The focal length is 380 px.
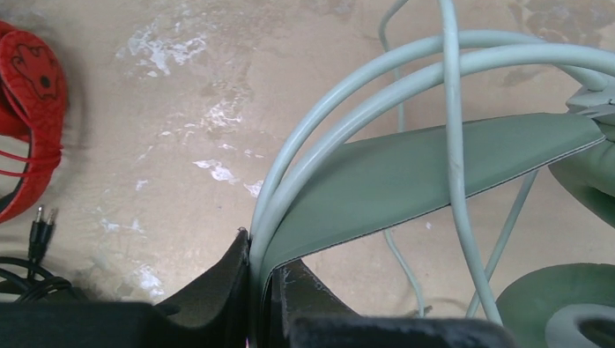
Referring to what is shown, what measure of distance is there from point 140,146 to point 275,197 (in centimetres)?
26.3

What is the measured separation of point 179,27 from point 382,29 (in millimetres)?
177

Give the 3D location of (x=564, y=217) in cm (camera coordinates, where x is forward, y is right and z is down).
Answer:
(35.4, 23.5, 3.9)

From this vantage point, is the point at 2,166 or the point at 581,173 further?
the point at 2,166

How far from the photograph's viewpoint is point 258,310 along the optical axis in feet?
0.349

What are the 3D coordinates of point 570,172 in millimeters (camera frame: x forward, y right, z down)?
(159, 108, -1)

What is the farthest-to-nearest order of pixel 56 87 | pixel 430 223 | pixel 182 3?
pixel 430 223 > pixel 182 3 > pixel 56 87

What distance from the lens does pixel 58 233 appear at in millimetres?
335

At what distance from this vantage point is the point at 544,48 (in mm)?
107

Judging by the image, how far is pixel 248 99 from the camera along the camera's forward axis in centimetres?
33.2

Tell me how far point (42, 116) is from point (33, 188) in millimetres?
61

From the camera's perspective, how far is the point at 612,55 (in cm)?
11.4

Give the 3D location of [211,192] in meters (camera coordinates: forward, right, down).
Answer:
(0.338, -0.087, 0.017)

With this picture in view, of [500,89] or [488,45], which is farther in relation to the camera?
[500,89]

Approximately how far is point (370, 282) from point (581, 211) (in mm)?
203

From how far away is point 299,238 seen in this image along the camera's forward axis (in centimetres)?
10.6

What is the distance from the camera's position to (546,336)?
0.171m

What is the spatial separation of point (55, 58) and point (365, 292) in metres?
0.334

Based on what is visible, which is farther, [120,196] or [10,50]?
[120,196]

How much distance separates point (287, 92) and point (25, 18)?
23.8cm

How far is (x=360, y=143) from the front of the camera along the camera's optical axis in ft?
0.425

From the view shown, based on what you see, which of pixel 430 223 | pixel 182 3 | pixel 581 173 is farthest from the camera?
pixel 430 223

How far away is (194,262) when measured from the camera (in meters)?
0.343
